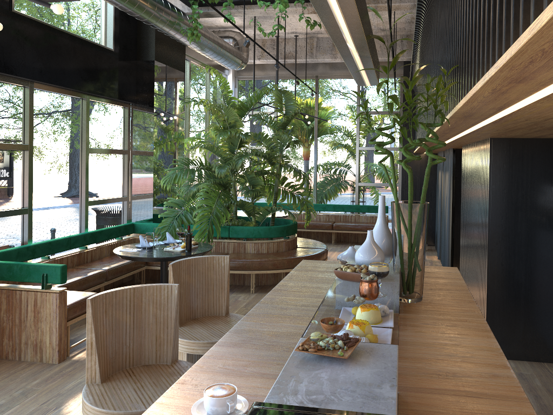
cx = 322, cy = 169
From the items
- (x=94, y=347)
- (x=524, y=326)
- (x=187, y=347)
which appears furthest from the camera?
(x=524, y=326)

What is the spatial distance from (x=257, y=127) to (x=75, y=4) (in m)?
5.68

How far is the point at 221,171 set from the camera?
270 inches

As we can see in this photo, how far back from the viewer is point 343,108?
11.0 metres

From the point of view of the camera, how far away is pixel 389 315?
5.92 feet

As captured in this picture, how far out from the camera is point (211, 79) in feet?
34.2

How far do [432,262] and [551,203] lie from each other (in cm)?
464

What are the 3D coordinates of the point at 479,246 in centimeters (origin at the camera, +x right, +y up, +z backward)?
(159, -79, -487)

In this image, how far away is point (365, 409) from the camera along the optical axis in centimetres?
111

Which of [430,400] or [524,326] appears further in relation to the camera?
[524,326]

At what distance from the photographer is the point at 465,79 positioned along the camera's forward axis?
2.25 meters

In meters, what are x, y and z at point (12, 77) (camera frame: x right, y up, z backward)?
(-3.26, 0.97, -5.04)

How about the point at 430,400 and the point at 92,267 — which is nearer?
the point at 430,400

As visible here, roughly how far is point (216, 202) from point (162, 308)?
14.8 feet

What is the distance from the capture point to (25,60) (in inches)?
201

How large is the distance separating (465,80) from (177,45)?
6.62m

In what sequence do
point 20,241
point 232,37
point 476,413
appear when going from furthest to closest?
point 232,37, point 20,241, point 476,413

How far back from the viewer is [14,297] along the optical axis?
165 inches

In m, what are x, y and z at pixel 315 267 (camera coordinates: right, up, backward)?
(-0.04, -0.68, -3.30)

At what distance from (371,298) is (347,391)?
2.60 ft

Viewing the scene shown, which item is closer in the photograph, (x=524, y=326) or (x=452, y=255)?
(x=524, y=326)

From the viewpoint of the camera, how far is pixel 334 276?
304cm

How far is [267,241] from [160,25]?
10.7ft
